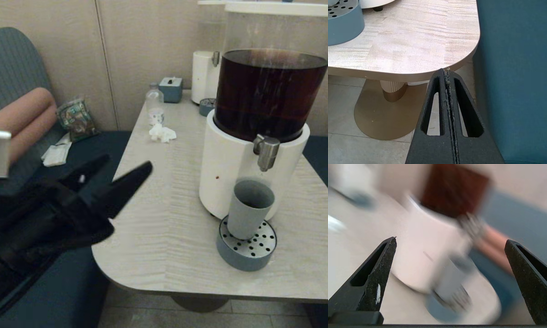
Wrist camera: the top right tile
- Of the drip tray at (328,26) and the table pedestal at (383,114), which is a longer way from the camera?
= table pedestal
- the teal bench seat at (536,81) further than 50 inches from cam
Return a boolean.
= False
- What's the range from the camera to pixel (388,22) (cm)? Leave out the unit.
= 40.9
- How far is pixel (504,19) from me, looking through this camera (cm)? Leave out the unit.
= 104.0
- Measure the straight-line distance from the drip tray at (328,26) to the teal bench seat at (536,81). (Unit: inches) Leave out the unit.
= 28.2
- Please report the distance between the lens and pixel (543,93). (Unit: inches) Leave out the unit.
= 28.6
